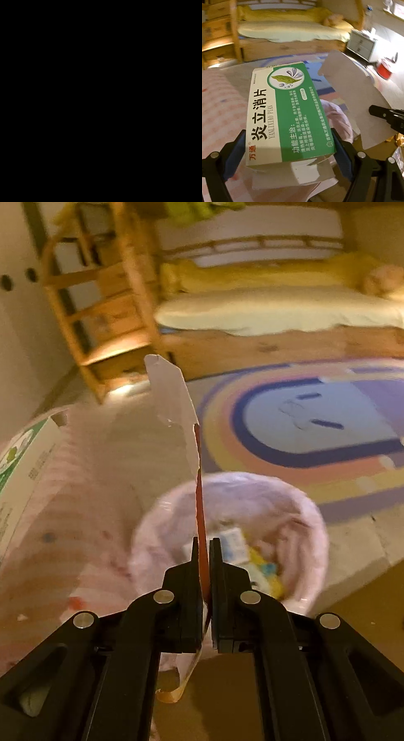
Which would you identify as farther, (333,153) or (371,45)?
(371,45)

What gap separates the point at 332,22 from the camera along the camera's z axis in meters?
1.631

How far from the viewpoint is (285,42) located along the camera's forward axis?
1.199m

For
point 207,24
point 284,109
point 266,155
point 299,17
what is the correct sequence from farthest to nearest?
point 299,17, point 207,24, point 284,109, point 266,155

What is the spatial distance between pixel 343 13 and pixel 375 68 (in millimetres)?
1243

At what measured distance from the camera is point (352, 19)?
1605mm

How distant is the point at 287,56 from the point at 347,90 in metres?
1.248

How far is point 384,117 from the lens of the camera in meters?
0.162

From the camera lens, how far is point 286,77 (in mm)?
148

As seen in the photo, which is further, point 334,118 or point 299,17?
point 299,17

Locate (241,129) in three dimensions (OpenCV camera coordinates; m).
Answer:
(-0.110, 0.052, 0.188)

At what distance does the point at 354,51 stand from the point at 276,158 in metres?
1.822

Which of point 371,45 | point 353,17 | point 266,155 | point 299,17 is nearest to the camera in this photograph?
point 266,155

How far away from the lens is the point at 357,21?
154.1cm

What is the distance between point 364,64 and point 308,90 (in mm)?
1713

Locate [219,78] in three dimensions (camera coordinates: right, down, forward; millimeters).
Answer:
(-261, -73, 296)

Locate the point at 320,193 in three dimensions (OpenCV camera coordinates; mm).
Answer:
(54, 236, 229)

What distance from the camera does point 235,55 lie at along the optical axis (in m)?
1.148

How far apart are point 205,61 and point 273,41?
33.89 inches

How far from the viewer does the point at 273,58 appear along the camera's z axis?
1.259m

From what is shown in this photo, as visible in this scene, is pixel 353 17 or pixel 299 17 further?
pixel 299 17

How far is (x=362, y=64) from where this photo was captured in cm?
151.8

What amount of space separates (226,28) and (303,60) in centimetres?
108.2
